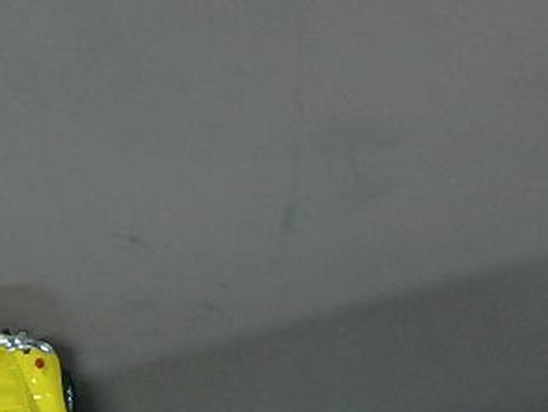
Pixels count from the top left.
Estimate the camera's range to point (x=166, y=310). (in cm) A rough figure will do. 28
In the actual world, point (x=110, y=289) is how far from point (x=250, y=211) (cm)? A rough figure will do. 5
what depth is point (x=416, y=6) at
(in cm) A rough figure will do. 25
